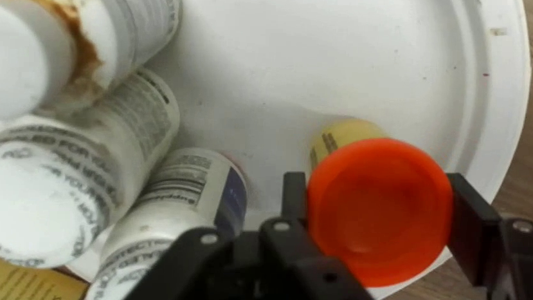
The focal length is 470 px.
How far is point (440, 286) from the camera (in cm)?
23.9
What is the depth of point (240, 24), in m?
0.189
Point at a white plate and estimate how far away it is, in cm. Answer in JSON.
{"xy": [353, 4], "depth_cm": 18.5}
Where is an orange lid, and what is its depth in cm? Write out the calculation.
Location: (379, 213)
Endpoints: (322, 160), (438, 254)
Size in pixels = √((438 - 322)² + (254 - 160)²) = 149 px
Real size ≈ 5.0 cm
Depth = focal length × real size / size in pixels = 470 × 5.0 / 149 = 15.8 cm
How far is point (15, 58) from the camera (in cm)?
9.8
